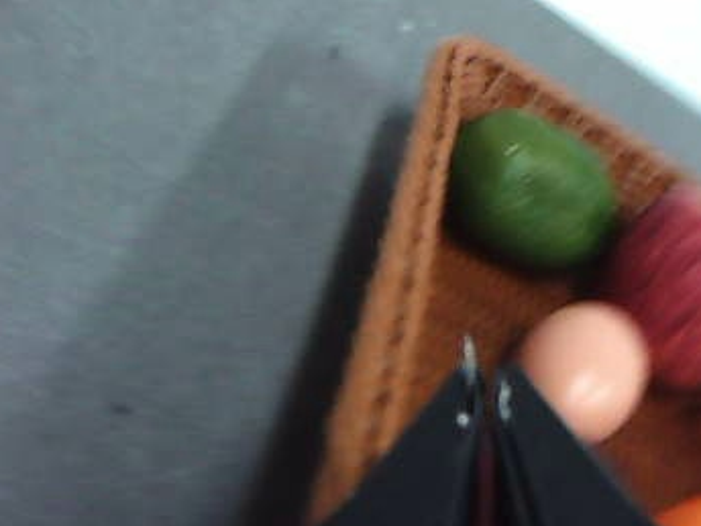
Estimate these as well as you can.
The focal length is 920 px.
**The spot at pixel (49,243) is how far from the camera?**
0.288 meters

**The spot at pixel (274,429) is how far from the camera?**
0.281 meters

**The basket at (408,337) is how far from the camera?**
0.235 meters

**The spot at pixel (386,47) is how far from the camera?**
0.498 meters

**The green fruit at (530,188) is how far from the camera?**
0.348 meters

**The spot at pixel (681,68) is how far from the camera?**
0.743 meters

